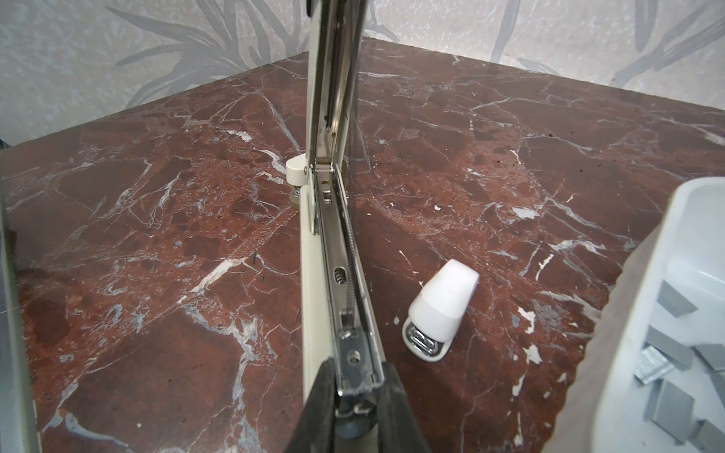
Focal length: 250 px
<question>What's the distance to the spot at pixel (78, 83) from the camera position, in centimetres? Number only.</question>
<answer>40.8</answer>
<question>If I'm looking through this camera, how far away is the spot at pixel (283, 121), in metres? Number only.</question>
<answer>0.365</answer>
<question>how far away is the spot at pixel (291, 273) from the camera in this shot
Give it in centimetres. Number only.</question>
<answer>19.9</answer>
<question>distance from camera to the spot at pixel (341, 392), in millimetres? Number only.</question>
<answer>75</answer>
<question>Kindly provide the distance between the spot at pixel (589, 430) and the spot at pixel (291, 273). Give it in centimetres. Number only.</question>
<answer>17.3</answer>
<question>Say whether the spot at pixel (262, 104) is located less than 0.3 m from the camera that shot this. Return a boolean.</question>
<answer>False</answer>
